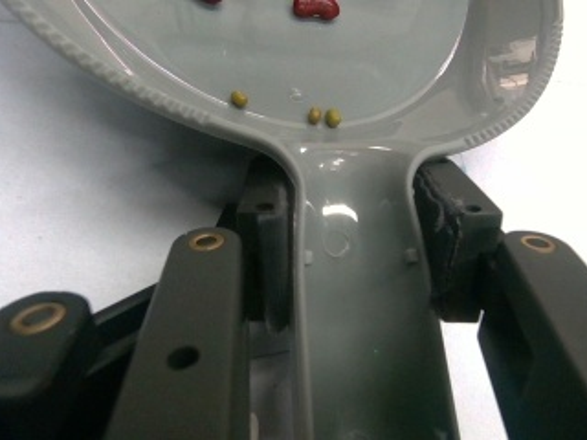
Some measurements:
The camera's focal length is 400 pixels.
The camera is separated from the pan at (301,55) by 125 mm.
From where the picture was taken, the spot at (90,341) is about 63 mm away.
The direct distance between the spot at (424,378) and the pan at (301,55) works out to 99 mm.
